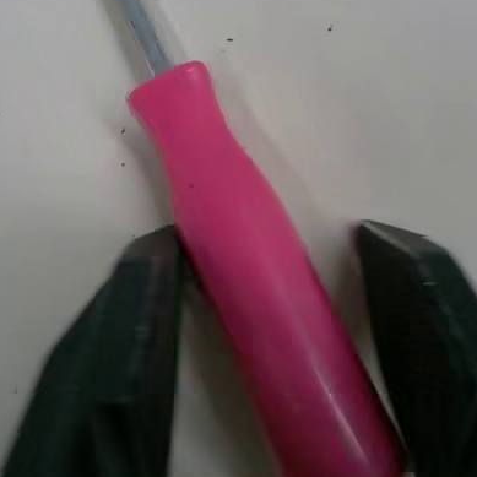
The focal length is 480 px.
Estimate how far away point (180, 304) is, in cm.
9.8
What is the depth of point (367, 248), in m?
0.097
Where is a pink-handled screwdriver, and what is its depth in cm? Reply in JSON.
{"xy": [254, 329], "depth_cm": 8.4}
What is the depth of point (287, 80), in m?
0.106
